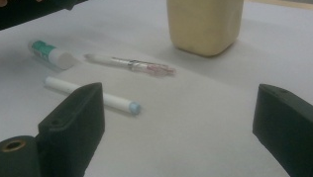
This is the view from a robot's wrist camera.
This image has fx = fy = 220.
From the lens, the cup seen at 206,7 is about 24 cm away.
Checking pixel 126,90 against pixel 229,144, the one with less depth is pixel 229,144.
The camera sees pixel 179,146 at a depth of 19 cm.
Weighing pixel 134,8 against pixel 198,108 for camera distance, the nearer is pixel 198,108.
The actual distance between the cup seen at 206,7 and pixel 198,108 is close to 12 cm.
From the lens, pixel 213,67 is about 28 cm away.
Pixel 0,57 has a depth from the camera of 36 cm.
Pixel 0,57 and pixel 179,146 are 35 cm apart.
